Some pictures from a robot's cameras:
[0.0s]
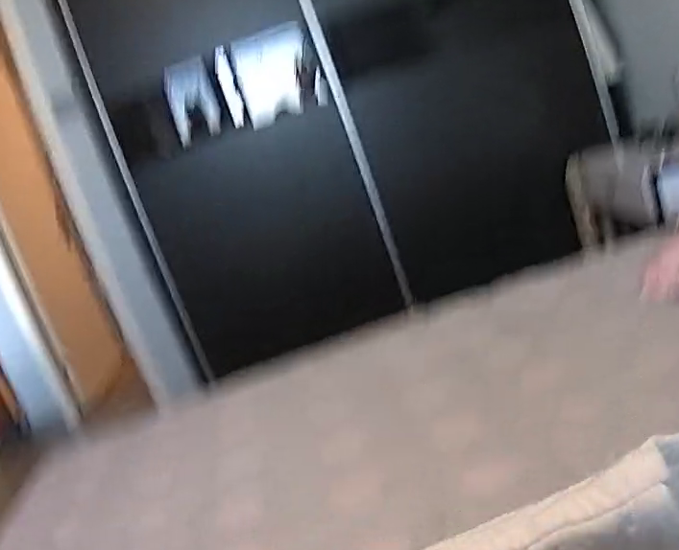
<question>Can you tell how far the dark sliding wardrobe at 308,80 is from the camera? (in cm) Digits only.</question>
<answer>232</answer>
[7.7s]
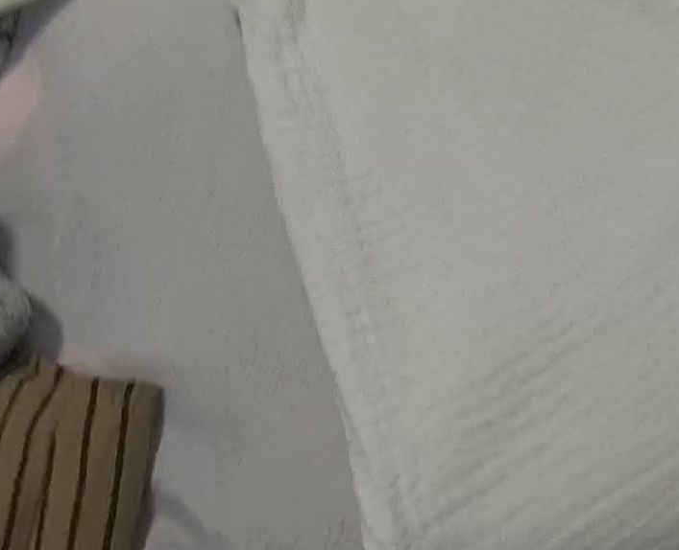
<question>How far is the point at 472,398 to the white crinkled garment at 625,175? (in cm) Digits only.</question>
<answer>8</answer>
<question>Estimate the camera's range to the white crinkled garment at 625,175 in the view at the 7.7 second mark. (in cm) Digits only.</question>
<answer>20</answer>
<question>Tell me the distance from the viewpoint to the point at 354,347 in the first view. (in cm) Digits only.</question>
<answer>151</answer>
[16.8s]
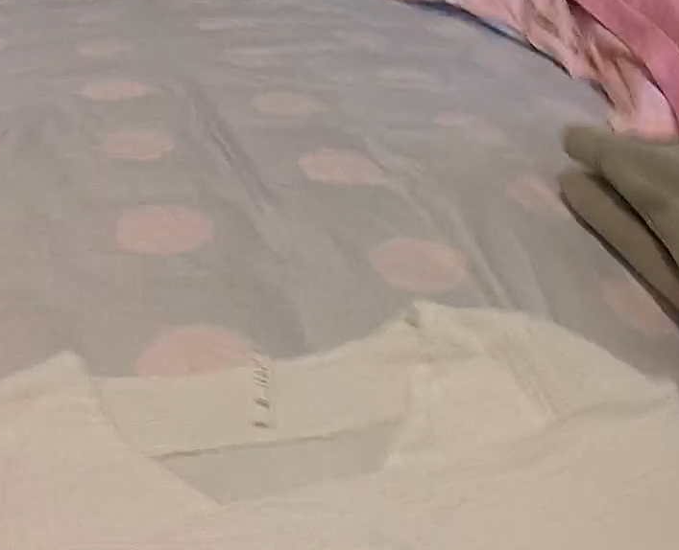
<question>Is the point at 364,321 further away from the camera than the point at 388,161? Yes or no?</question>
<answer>no</answer>
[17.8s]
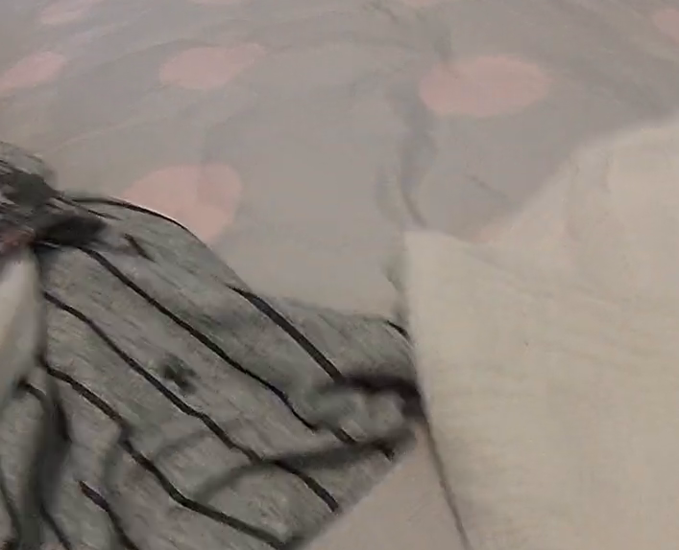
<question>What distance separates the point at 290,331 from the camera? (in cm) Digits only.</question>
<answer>23</answer>
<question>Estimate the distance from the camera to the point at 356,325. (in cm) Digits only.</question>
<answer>23</answer>
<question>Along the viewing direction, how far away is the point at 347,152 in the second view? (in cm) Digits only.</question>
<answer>23</answer>
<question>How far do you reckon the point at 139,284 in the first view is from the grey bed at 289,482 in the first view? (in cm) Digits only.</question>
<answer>147</answer>
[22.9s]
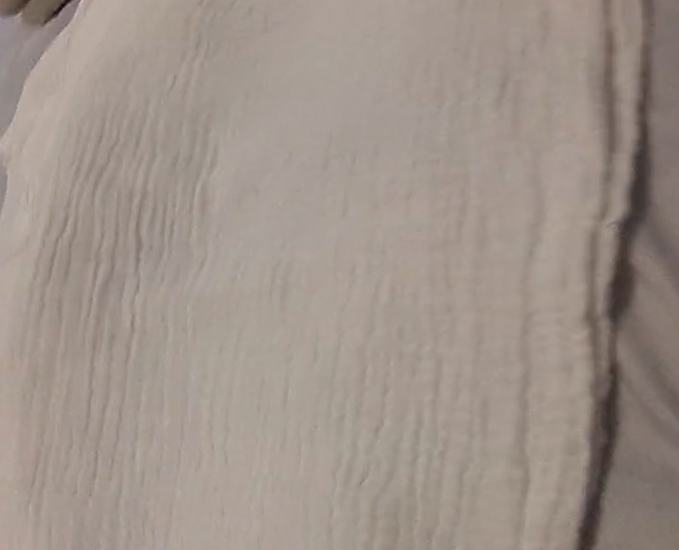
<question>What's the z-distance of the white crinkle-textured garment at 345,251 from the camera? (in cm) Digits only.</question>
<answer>19</answer>
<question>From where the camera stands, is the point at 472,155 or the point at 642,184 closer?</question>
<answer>point at 642,184</answer>
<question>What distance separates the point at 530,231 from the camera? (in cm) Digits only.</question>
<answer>15</answer>
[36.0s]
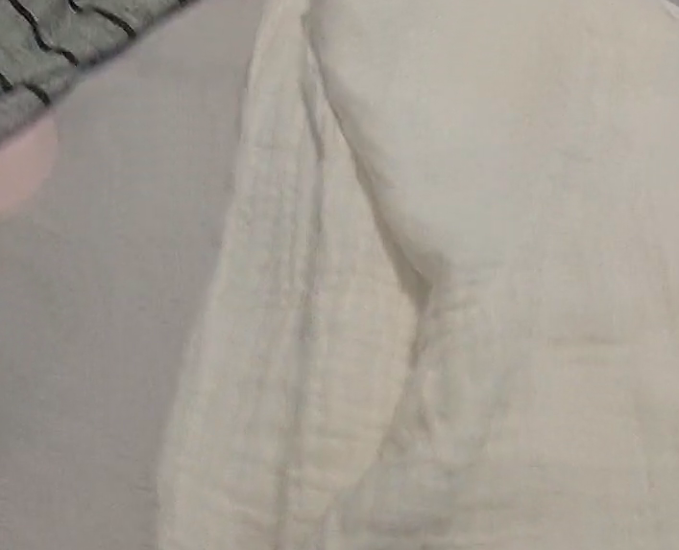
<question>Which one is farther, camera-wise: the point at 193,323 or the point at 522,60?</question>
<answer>point at 522,60</answer>
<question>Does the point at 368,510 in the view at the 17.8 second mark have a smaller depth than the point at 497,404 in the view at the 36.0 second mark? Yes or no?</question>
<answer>no</answer>
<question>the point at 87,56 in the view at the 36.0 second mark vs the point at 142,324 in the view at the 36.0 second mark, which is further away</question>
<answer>point at 87,56 in the view at the 36.0 second mark</answer>
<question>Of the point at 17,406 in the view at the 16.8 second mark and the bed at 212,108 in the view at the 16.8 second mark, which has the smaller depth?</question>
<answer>point at 17,406 in the view at the 16.8 second mark</answer>
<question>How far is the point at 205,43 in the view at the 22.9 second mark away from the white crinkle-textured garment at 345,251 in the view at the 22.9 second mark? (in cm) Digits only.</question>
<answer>17</answer>
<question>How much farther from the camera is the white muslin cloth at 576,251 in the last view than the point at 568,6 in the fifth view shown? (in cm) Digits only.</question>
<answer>4</answer>
